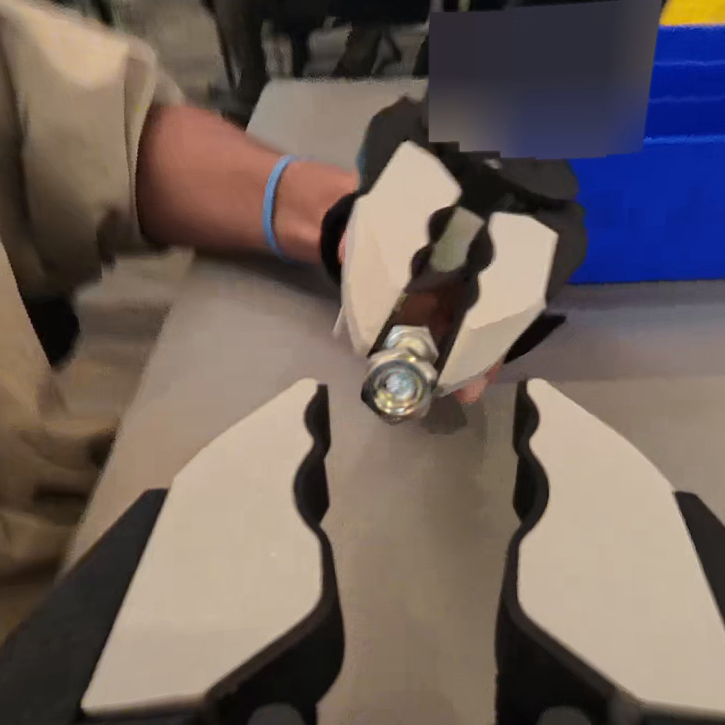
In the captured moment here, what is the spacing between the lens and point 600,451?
0.311 ft

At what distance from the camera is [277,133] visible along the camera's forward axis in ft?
1.972

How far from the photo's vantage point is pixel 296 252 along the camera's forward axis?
0.379 m

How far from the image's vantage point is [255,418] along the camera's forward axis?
0.368ft

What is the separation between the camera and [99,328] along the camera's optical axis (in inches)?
64.14

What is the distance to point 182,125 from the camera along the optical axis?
0.416m

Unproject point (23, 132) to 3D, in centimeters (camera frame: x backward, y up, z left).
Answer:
(-38.0, 13.4, 20.0)

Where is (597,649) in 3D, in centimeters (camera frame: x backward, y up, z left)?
(-6.0, -3.5, -2.9)

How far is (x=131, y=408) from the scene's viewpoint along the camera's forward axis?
1.074ft

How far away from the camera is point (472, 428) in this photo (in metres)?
0.290

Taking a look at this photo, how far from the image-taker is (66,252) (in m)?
0.432

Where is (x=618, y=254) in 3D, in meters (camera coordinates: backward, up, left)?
(-0.355, 0.069, -0.171)
